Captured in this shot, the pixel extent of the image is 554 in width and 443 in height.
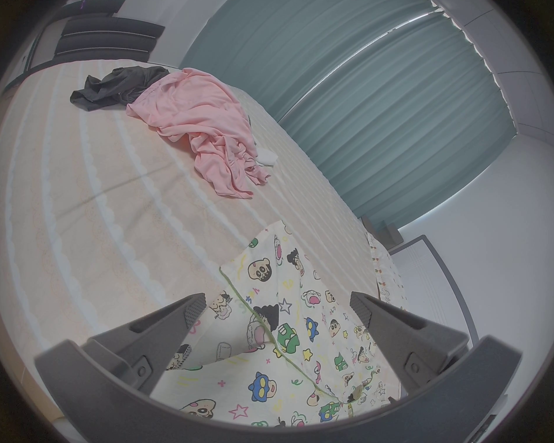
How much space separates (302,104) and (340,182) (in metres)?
0.818

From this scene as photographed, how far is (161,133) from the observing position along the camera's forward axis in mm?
236

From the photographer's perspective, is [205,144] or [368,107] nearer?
[205,144]

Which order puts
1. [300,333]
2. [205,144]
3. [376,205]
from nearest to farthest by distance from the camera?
[300,333] → [205,144] → [376,205]

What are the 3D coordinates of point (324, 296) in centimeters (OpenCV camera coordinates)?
(11.4, 18.0, 33.0)

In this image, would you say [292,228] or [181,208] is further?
[292,228]

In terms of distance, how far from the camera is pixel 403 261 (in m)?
1.026

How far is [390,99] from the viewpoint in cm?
86.3

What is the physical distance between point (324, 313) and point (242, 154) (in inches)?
16.22

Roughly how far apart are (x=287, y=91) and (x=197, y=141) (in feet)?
4.480

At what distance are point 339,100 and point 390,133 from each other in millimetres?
535

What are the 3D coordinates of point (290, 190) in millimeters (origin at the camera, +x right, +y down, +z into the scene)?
(46, -107, 520)

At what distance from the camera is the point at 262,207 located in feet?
1.170

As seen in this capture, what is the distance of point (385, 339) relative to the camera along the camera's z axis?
0.167 ft

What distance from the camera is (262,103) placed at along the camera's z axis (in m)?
1.234

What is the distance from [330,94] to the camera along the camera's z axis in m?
1.023

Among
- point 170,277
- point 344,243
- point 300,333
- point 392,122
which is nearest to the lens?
point 170,277

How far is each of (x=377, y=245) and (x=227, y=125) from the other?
1102 mm

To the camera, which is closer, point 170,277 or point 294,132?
point 170,277

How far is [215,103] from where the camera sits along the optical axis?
268mm

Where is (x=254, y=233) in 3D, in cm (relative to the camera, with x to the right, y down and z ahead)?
(-4.4, 2.3, 29.5)

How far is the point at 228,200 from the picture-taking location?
0.292m

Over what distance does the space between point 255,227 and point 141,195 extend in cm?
20.8
